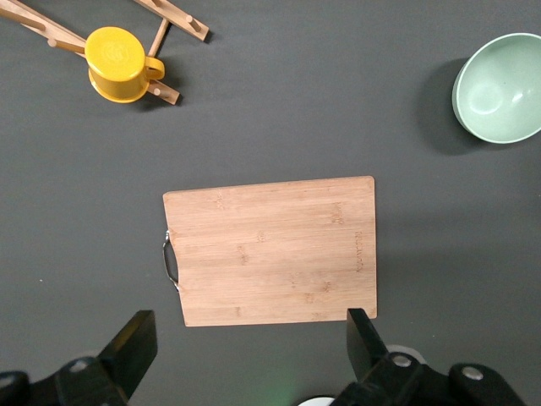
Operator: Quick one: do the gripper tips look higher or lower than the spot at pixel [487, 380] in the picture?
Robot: higher
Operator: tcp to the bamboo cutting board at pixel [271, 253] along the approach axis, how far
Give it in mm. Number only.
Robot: 366
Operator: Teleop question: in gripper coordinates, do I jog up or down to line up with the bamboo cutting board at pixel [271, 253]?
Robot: down
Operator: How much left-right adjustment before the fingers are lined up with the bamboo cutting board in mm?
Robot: right 7
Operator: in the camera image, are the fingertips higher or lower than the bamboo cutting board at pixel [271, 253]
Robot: lower
